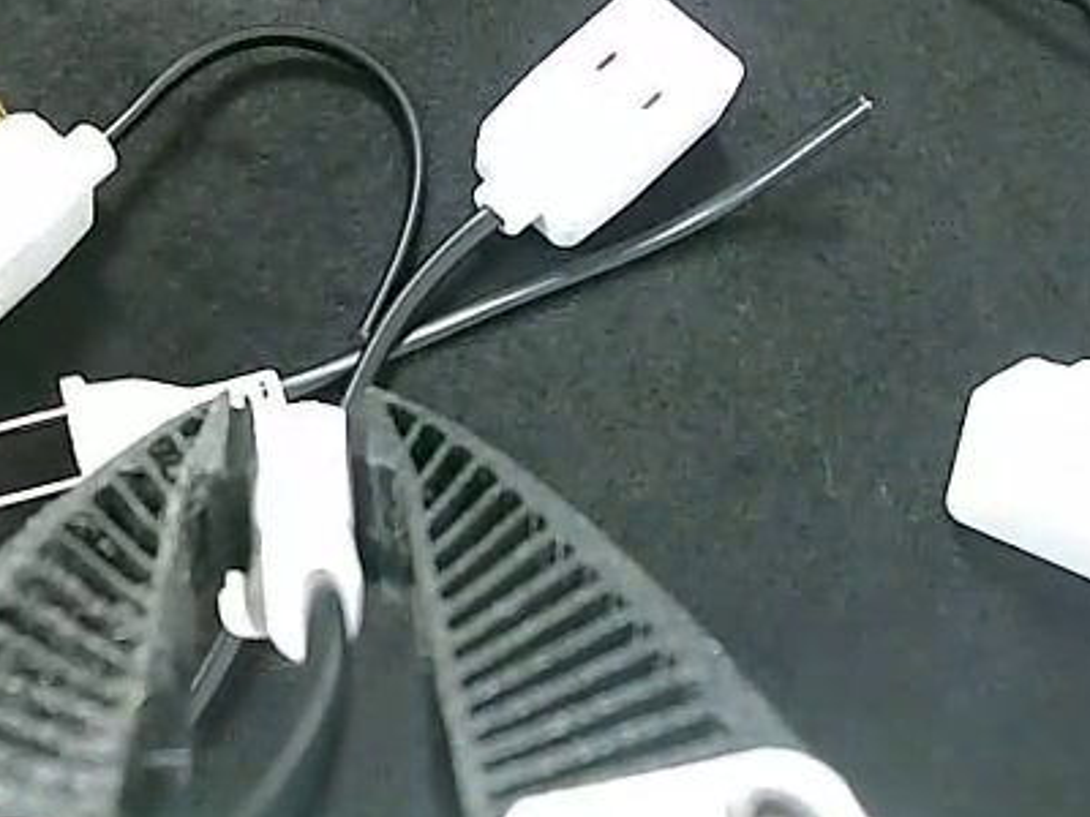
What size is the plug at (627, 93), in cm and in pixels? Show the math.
Real span ≈ 5.4 cm
Edges: (497, 214), (699, 27)
Span in pixels = √((699 - 497)² + (214 - 27)²) = 275 px
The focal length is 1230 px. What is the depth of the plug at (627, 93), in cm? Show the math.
Distance = focal length · real span / span in pixels = 1230 · 5.4 / 275 = 24.2 cm
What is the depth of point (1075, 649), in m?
0.22
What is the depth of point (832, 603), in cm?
22.0
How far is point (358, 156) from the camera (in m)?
0.25
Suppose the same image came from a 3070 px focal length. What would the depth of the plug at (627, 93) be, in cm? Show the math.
Distance = focal length · real span / span in pixels = 3070 · 5.4 / 275 = 60.3 cm
